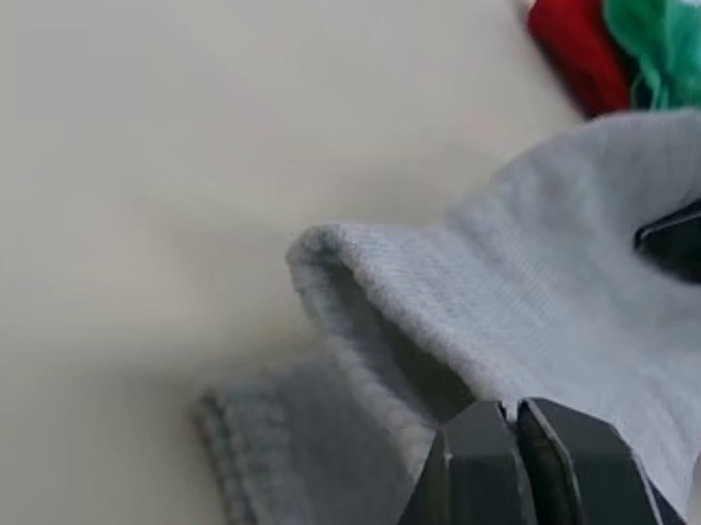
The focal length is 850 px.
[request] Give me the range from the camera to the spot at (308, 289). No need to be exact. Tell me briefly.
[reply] About 0.13 m from the camera.
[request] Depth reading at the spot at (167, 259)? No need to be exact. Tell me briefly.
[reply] Around 0.16 m.
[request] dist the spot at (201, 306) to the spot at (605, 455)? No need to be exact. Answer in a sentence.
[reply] They're about 0.10 m apart.
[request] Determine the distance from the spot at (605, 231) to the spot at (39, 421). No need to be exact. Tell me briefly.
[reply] Straight line: 0.14 m.
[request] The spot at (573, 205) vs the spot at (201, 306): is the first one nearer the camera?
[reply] No.
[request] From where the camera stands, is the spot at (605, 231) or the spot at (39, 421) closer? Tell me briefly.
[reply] The spot at (39, 421), by the look of it.
